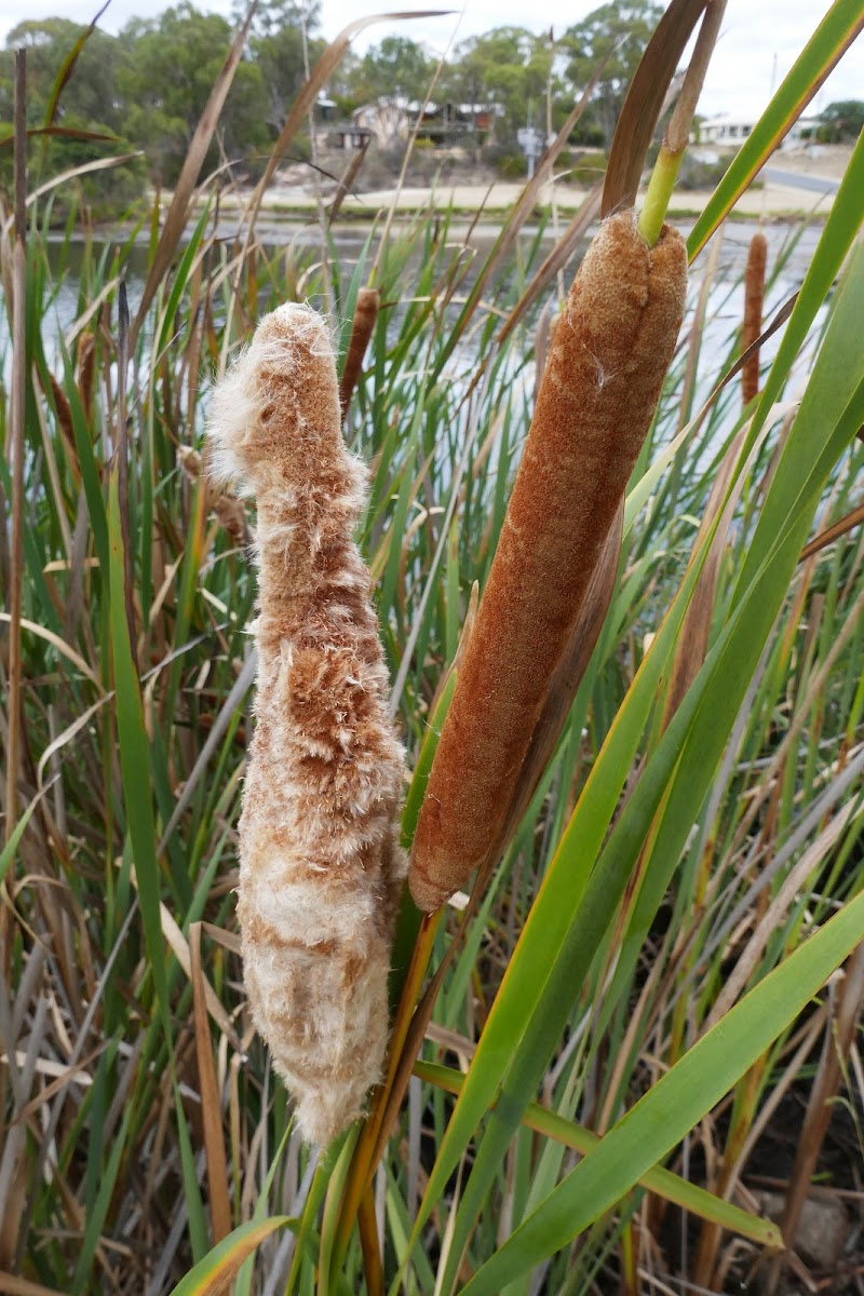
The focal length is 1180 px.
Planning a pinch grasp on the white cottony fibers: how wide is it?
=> ~3.8 centimeters
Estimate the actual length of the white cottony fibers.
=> ~23.2 centimeters
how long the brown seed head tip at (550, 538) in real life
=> ~16.6 centimeters
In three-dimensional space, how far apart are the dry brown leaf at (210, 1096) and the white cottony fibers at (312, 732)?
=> ~22.2 centimeters
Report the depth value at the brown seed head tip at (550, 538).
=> ~27.3 centimeters
